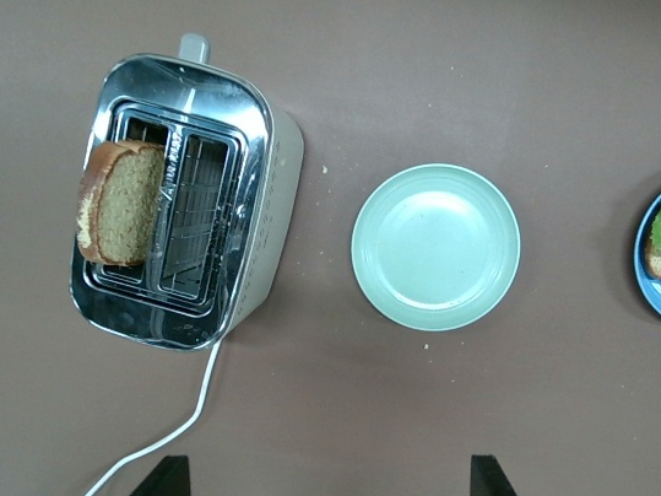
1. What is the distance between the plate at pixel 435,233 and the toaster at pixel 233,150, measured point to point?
27.2 centimetres
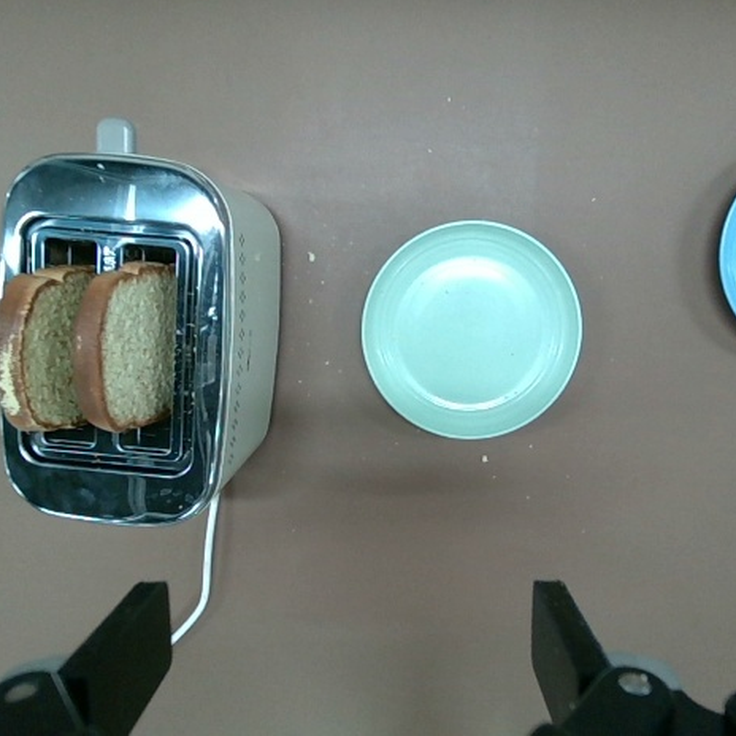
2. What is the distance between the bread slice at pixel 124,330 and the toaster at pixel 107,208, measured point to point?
8.2 centimetres
